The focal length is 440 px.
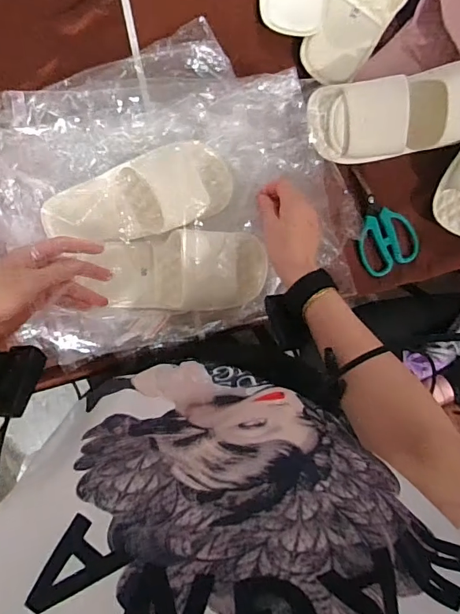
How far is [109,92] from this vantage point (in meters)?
0.529

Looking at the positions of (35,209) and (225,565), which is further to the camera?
(35,209)

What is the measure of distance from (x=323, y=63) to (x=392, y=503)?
1.756 feet

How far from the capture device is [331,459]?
288 mm

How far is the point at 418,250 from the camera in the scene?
2.042ft

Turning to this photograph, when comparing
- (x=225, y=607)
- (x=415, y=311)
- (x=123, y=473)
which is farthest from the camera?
(x=415, y=311)

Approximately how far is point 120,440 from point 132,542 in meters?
0.081

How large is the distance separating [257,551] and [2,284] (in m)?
0.321

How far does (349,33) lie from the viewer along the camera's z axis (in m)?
0.585

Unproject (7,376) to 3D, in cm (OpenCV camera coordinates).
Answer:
(-21.3, 6.6, 42.5)

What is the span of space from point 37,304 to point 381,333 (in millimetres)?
882

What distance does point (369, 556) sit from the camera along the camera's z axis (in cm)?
23.7

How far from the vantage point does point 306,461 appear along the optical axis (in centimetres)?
28.4

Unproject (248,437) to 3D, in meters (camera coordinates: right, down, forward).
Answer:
(0.013, 0.088, 0.300)

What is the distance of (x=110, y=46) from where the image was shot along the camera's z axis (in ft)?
1.801

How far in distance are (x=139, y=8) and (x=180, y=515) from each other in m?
0.581

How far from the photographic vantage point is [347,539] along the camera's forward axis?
0.244 m

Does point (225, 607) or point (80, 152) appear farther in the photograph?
point (80, 152)

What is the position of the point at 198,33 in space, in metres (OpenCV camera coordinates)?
(-0.039, -0.341, 0.553)

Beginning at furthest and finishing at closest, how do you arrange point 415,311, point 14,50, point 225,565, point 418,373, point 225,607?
point 415,311, point 418,373, point 14,50, point 225,565, point 225,607

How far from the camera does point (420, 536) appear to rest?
0.267 m

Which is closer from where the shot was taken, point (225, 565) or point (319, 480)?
point (225, 565)

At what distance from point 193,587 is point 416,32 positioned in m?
0.678
